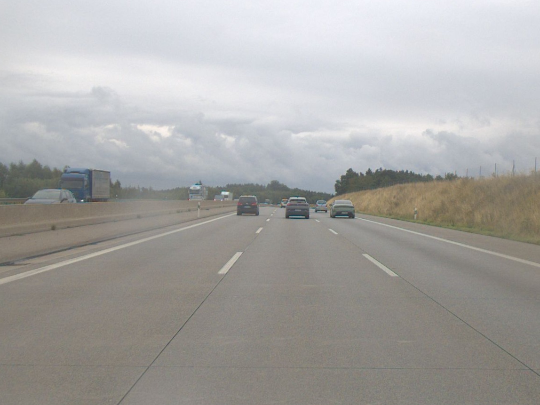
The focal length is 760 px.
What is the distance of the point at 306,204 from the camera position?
2246 inches

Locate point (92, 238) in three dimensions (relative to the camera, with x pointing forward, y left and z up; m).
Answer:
(26.17, 6.01, -1.16)

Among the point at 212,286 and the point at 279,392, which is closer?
the point at 279,392

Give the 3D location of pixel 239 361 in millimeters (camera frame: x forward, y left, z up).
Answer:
(7243, 289, -1432)

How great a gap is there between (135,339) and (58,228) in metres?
20.3

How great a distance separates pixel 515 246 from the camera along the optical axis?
24906 mm

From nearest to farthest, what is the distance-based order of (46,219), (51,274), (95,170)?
(51,274), (46,219), (95,170)

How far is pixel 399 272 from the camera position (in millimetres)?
15863

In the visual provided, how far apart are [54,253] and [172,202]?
36.4 metres

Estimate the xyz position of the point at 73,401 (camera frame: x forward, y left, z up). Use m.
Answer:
(5.81, 1.47, -1.42)

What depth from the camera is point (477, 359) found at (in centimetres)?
730

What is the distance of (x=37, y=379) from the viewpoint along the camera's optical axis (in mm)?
6531

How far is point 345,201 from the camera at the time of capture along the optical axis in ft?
202

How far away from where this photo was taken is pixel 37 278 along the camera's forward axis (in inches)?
558

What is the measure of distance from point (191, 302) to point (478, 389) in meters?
5.87

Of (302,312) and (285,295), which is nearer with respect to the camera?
(302,312)

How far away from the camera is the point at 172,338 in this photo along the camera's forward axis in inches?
328

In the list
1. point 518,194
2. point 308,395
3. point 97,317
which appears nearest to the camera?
point 308,395

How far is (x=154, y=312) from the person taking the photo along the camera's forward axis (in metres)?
10.2

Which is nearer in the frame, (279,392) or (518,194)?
(279,392)

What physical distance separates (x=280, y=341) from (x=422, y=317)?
99.7 inches

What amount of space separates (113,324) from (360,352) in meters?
3.23

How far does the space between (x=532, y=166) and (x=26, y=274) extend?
4468 centimetres
